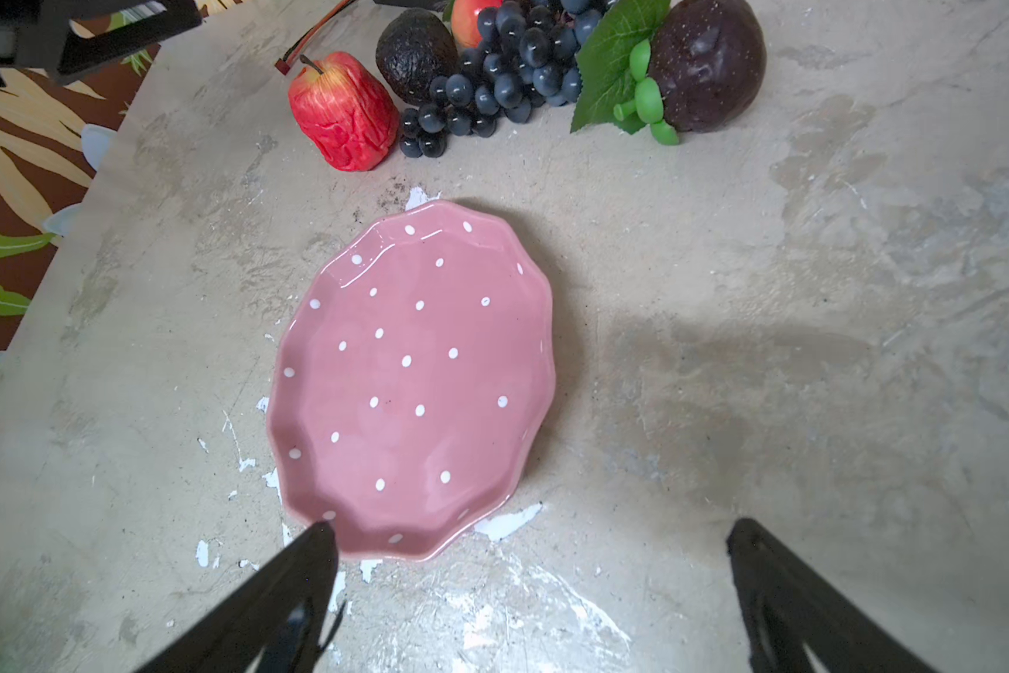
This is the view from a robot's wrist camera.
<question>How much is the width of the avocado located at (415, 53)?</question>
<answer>56 mm</answer>
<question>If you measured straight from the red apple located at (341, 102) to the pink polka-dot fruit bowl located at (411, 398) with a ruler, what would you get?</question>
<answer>197 mm</answer>
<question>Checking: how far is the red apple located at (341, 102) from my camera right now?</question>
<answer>273 mm</answer>
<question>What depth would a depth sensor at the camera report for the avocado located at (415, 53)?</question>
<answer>275 mm</answer>
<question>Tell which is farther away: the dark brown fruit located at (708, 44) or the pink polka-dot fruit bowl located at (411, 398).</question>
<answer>the pink polka-dot fruit bowl</answer>
